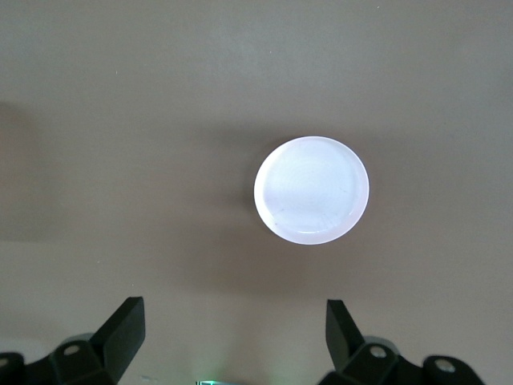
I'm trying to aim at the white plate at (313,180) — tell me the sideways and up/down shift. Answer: Right 10.5 cm, then up 4.0 cm.
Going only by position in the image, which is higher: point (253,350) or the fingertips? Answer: The fingertips.
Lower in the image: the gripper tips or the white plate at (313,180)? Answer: The gripper tips.
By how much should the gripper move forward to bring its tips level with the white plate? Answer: 35.9 cm.
